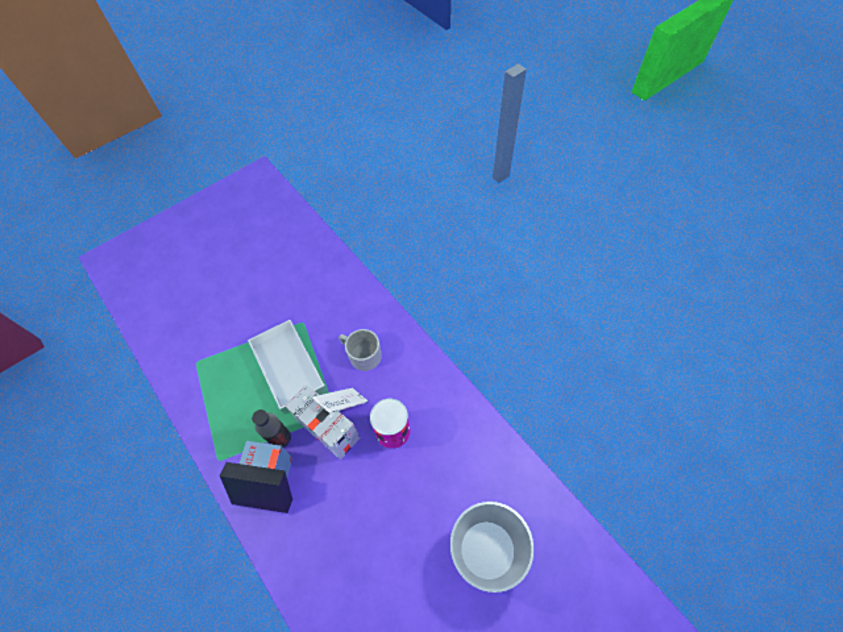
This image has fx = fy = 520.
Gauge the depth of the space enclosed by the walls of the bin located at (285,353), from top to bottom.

32 millimeters.

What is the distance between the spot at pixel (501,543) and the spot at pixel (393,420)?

311 millimeters.

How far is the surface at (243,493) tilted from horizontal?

70°.

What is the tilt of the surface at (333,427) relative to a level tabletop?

0°.

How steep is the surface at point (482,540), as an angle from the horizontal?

0°.

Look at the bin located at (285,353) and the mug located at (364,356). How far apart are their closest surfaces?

75 millimeters.

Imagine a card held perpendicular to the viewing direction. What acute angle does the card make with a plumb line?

61°.

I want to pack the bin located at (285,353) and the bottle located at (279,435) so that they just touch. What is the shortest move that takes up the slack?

29 millimeters.

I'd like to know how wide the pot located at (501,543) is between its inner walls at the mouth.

137 millimeters.

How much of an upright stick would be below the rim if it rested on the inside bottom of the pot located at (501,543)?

93 millimeters.

